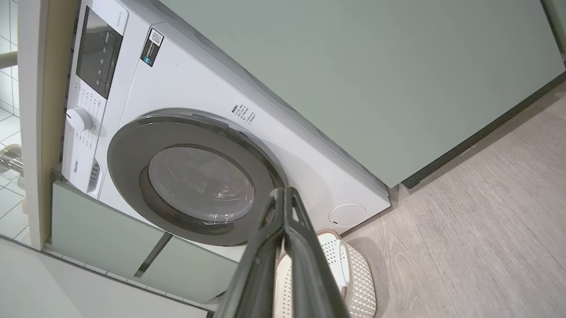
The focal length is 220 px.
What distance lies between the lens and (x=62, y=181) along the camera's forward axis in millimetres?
667

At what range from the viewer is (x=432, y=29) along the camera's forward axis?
363mm

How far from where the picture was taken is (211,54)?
1.371ft

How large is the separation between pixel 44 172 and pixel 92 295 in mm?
720

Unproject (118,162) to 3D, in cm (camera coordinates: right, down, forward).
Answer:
(-41.5, 0.8, 53.7)

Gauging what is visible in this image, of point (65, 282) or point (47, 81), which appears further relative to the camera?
point (65, 282)

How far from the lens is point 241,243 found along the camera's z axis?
72.4cm

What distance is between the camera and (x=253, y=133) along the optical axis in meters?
0.490

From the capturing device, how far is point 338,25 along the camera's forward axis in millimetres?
367

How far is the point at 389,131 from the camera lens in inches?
19.02

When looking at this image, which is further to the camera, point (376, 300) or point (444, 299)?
point (376, 300)

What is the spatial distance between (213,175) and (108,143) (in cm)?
27.8

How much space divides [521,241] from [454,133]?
0.798 feet

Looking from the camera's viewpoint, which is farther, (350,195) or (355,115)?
(350,195)

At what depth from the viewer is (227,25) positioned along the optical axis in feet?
1.224

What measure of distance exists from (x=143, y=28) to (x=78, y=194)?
61.2 cm

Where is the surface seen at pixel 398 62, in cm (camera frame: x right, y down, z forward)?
(21.7, -18.2, 39.7)
